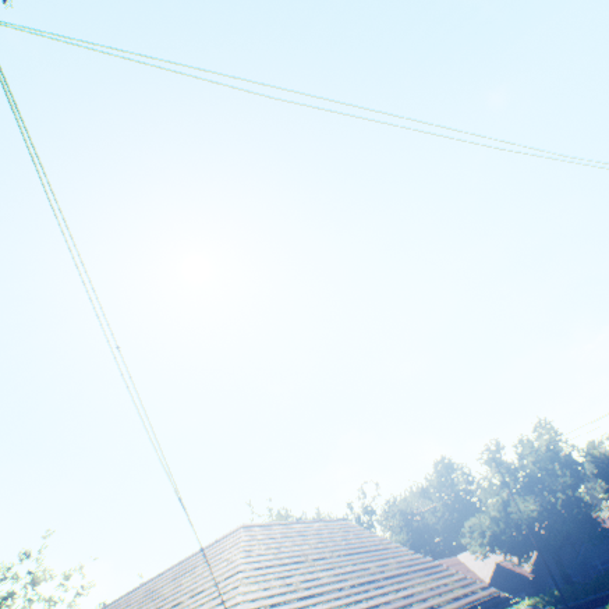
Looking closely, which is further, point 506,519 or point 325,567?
point 506,519

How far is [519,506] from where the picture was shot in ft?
111

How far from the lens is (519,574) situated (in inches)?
1627

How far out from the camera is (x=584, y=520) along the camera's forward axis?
31685 mm

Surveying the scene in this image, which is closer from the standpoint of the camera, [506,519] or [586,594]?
[586,594]

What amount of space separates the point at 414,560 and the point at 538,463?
2585 centimetres

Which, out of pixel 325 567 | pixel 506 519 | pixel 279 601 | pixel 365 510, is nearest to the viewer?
pixel 279 601

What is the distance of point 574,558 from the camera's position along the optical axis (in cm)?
3984

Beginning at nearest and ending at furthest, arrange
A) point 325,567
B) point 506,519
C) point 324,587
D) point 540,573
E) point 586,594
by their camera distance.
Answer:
point 324,587
point 325,567
point 586,594
point 506,519
point 540,573

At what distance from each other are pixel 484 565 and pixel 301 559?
45.5m

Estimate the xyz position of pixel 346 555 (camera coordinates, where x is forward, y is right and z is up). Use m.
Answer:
(14.29, 1.46, -8.26)

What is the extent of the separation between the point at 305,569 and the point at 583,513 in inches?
1178

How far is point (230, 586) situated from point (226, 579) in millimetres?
715

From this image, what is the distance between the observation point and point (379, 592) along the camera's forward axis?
38.9 ft

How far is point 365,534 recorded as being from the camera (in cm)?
1714

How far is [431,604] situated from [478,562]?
45.5m

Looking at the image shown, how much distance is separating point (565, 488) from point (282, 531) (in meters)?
31.7

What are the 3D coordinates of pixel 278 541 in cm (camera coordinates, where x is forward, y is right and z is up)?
(1429, -76, -768)

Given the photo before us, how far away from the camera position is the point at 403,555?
15517 mm

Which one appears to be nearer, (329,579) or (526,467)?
(329,579)

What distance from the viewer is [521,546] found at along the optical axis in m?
34.5

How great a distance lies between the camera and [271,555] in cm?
1299

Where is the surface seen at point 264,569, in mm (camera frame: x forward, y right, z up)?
(11900, -1012, -7141)
